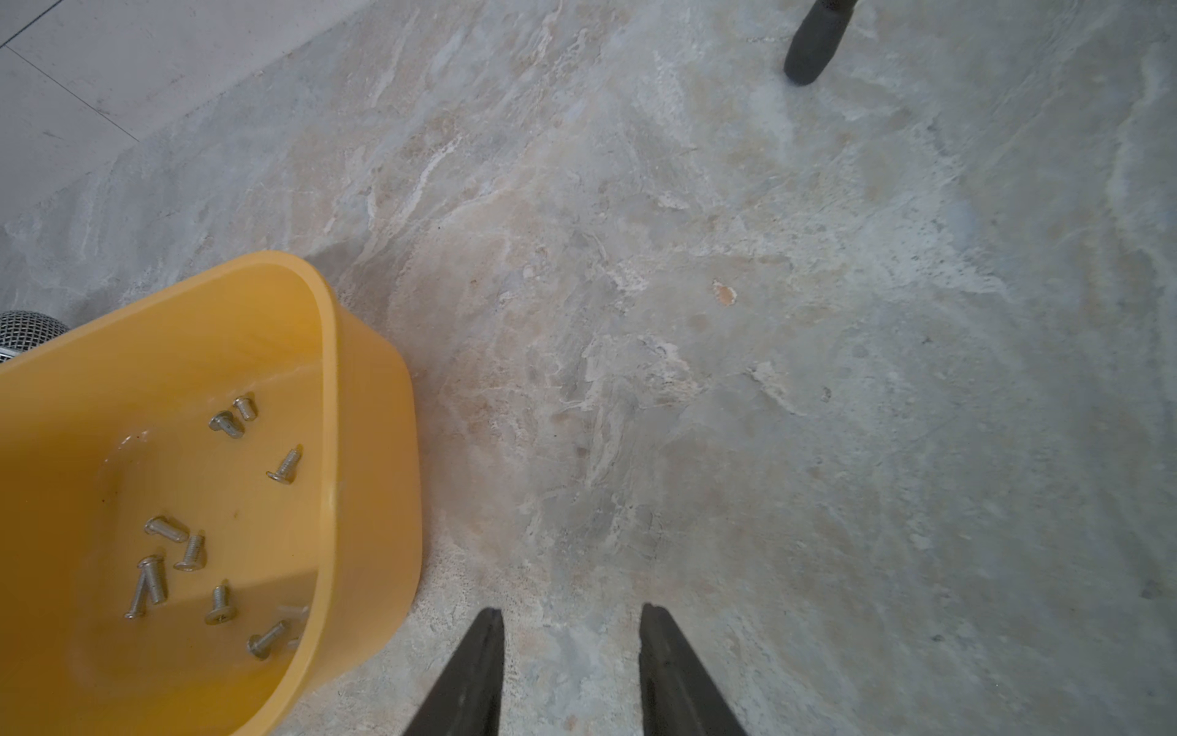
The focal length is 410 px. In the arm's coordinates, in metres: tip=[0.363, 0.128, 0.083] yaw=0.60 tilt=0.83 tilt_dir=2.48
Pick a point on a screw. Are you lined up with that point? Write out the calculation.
Screw: pixel (259, 645)
Going straight down, the gripper lands at: (629, 590)
Gap right in the picture ≈ -0.171 m
Gap up in the picture ≈ -0.027 m
Picture right, in the arm's axes = (cos(yaw), sin(yaw)) = (cos(0.60), sin(0.60)) = (0.825, 0.565)
Picture up, in the arm's axes = (-sin(yaw), cos(yaw)) = (-0.565, 0.825)
Move = gap right · picture right + gap up · picture up = -0.171 · (0.825, 0.565) + (-0.027) · (-0.565, 0.825) = (-0.126, -0.119) m
Target = tip + move = (0.363, 0.128) + (-0.126, -0.119) = (0.237, 0.009) m
Distance to move = √((-0.126)² + (-0.119)²) = 0.173 m
Lined up (within 0.02 m)? 0.173 ≥ 0.02, so no
